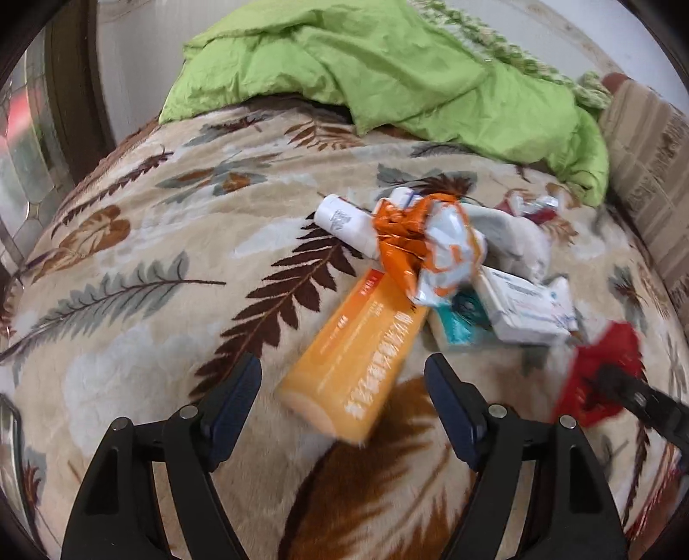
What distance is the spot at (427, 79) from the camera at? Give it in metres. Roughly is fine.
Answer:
about 0.33 m
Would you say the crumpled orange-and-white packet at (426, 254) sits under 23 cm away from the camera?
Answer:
yes
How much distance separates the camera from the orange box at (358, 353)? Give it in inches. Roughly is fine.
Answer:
about 5 in
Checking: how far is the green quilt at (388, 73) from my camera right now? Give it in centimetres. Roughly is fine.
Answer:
about 32 cm
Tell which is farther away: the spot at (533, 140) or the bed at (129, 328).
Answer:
the spot at (533, 140)
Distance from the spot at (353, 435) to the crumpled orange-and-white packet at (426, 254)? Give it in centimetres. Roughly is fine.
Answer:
about 10 cm
